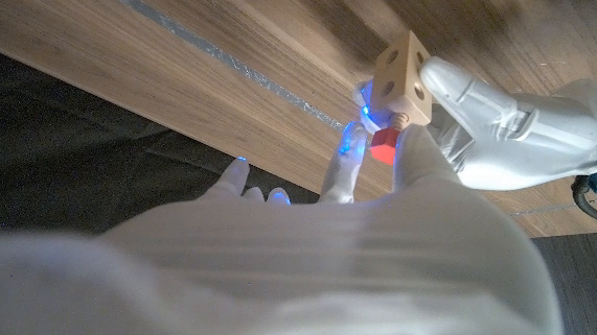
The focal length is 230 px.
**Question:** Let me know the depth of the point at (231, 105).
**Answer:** 42.2 cm

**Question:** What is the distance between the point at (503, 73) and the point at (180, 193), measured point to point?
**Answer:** 57.1 cm

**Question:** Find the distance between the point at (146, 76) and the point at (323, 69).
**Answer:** 29.2 cm

